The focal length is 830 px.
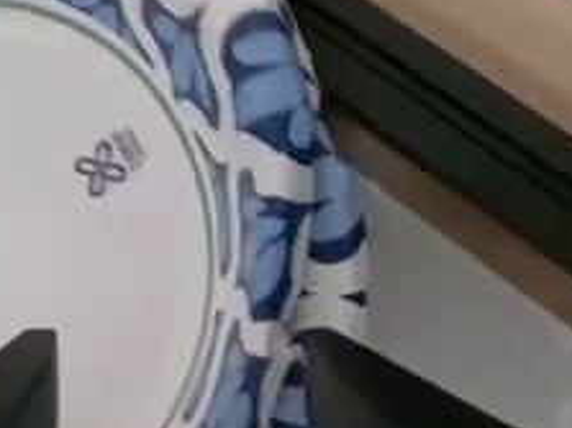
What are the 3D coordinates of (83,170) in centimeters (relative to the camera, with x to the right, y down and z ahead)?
(-5.0, -1.1, 20.0)

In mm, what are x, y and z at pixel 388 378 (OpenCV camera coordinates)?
(10, 18, 93)

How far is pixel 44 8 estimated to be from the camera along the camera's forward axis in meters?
0.187

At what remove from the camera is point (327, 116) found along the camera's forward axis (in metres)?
0.193

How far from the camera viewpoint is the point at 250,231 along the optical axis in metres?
0.142

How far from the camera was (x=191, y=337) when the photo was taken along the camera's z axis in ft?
0.626

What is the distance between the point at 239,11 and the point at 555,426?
110 mm

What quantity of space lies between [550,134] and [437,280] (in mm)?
38

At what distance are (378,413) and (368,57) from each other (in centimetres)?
11.6

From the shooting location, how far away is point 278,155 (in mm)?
139

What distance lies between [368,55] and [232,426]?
8.9 cm

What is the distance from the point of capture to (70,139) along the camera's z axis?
0.200 m

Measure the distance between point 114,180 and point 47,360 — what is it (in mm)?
107

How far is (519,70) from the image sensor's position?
7.22 inches

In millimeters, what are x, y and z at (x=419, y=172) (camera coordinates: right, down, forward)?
(27, -9, 190)

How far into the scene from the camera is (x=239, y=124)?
145 millimetres

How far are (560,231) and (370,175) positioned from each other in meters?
0.040

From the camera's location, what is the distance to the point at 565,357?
188mm
